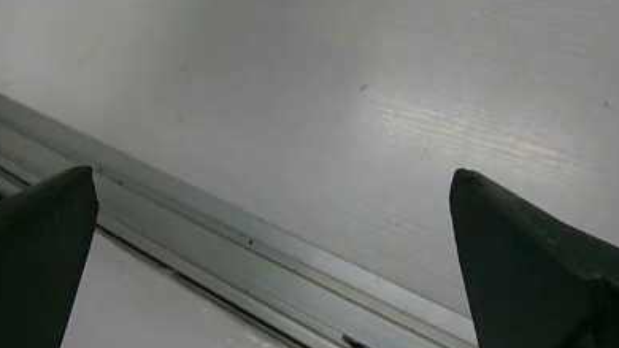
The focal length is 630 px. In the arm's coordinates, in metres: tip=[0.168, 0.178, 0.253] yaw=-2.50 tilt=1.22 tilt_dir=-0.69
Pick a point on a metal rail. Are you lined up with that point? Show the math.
Metal rail: at (249, 261)
Where the gripper would land if it went straight down: (524, 241)
Gap right in the image ≈ -0.191 m
Gap up in the image ≈ -0.007 m
Image right, in the arm's axes = (cos(yaw), sin(yaw)) = (cos(-2.50), sin(-2.50)) = (-0.801, -0.598)
Image up, in the arm's axes = (-sin(yaw), cos(yaw)) = (0.598, -0.801)
Move = gap right · image right + gap up · image up = -0.191 · (-0.801, -0.598) + (-0.007) · (0.598, -0.801) = (0.149, 0.120) m
Target = tip + move = (0.168, 0.178) + (0.149, 0.120) = (0.317, 0.298) m
Length of the move = √(0.149² + 0.120²) = 0.191 m
Lined up (within 0.02 m)? 0.191 ≥ 0.02, so no
